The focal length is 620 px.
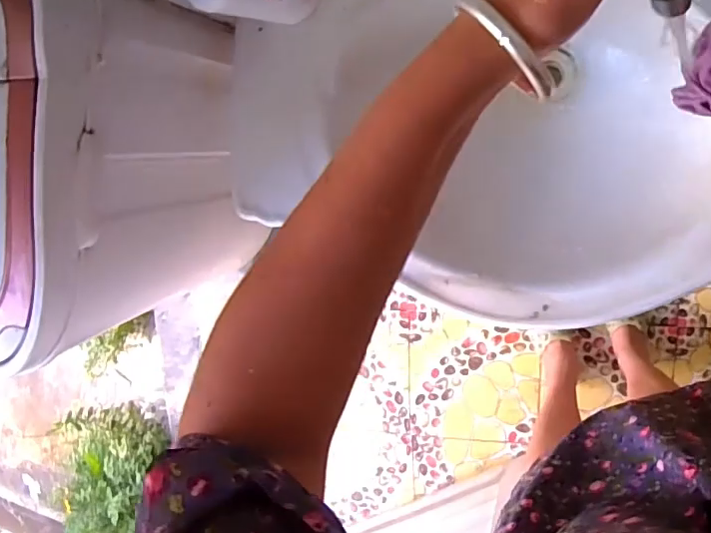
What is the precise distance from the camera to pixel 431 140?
0.261m

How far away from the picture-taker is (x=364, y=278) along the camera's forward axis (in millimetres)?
282

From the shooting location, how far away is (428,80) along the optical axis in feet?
0.821

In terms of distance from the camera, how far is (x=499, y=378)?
1346mm

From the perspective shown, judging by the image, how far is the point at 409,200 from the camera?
27.3 centimetres

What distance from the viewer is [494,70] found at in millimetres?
247

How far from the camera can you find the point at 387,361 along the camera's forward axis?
1403 millimetres

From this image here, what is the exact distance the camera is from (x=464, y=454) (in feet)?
4.620

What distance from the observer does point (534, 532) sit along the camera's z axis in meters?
0.637
